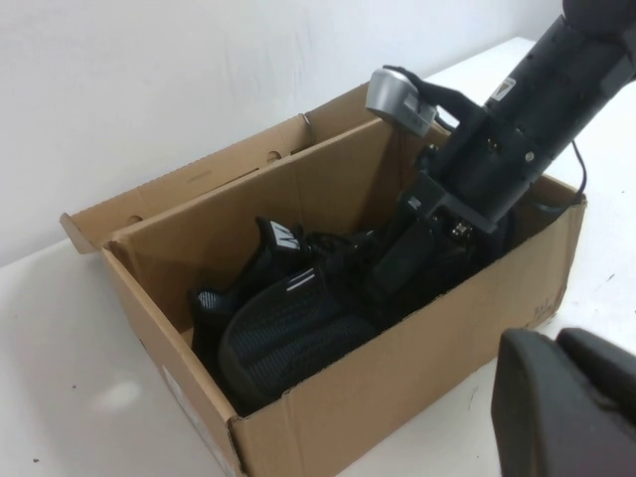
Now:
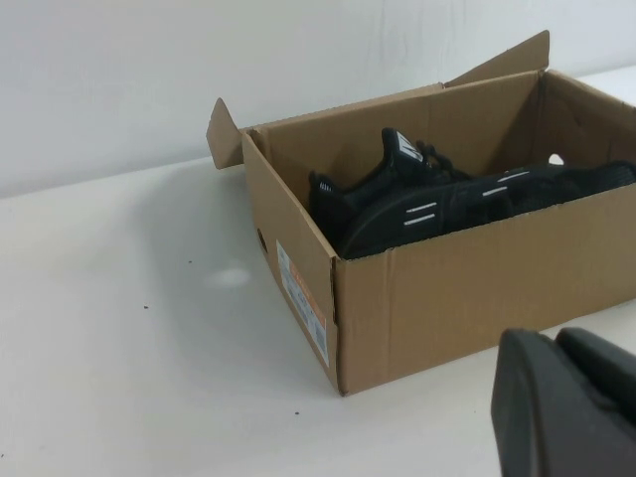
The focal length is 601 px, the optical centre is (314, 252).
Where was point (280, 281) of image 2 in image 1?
[176, 396]
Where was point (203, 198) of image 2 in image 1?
[71, 294]
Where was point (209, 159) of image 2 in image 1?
[67, 241]
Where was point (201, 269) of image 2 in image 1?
[84, 392]
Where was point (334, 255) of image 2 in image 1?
[229, 416]
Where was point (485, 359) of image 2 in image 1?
[399, 440]
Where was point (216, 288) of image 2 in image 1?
[106, 414]
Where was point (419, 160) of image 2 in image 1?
[299, 248]
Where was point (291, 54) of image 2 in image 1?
[137, 113]
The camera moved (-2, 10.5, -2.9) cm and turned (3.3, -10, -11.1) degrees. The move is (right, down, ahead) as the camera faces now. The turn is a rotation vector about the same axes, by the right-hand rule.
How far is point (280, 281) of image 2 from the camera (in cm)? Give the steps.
Match in image 1: (176, 396)
Lens distortion: small
Corrected for the turn = (176, 396) rotated by (-3.3, 10, 11.1) degrees = (254, 409)
Parallax in y = 409 − 281 = 128 px
Pixels from centre = 409 − 252 = 157 px
Depth = (focal length × move down − pixels from centre × move ahead) ÷ parallax = (601 × 10.5 − 157 × (-2.9)) ÷ 128 = (6310.5 − (-455.3)) ÷ 128 = 6765.8 ÷ 128 = 52.9 cm
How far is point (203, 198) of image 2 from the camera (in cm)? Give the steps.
Match in image 1: (71, 294)
Lens distortion: small
Corrected for the turn = (71, 294) rotated by (-3.3, 10, 11.1) degrees = (178, 290)
Parallax in y = 290 − 198 = 92 px
Pixels from centre = 290 − 252 = 38 px
Depth = (focal length × move down − pixels from centre × move ahead) ÷ parallax = (601 × 10.5 − 38 × (-2.9)) ÷ 92 = (6310.5 − (-110.2)) ÷ 92 = 6420.7 ÷ 92 = 69.8 cm
